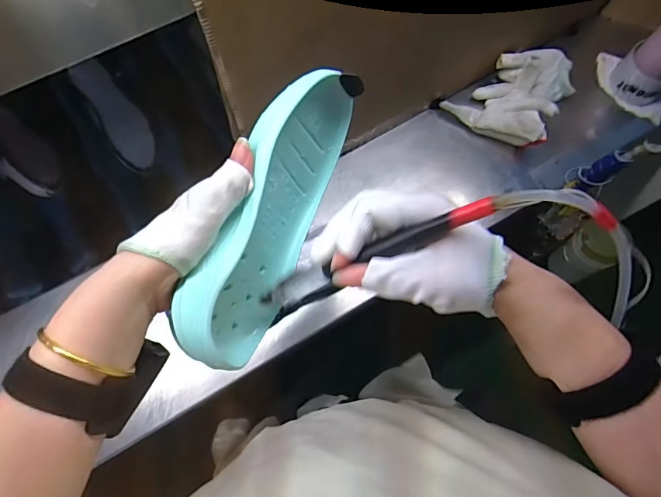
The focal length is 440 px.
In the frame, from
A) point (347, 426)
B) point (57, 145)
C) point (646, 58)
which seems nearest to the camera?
point (347, 426)

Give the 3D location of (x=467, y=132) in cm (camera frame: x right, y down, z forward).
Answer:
(21.2, -17.9, 68.6)

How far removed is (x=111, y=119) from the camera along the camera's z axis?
0.685 m

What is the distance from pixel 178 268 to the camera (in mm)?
276

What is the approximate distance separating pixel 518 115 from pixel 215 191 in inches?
20.47

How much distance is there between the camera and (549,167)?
67.5 cm

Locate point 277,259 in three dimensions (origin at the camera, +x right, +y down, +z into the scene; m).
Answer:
(-0.041, 0.009, 0.343)

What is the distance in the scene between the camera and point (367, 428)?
1.012 feet

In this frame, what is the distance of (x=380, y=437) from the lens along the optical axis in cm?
29.0

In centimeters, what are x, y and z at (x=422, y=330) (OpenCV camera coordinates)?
(18.5, 16.5, 89.2)

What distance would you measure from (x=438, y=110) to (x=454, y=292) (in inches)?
20.07

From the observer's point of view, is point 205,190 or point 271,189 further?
point 271,189

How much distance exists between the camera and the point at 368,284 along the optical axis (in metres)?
0.278

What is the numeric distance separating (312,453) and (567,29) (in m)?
0.786

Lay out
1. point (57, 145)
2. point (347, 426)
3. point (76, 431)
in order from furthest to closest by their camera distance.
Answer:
point (57, 145) > point (347, 426) > point (76, 431)

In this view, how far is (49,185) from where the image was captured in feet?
2.106

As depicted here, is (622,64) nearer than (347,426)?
No

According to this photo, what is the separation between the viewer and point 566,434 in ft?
1.023

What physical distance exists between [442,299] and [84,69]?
64.9cm

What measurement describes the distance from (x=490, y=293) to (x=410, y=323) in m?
0.643

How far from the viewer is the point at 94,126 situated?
69.3 cm

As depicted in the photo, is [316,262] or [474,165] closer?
[316,262]

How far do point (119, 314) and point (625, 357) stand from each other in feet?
0.994
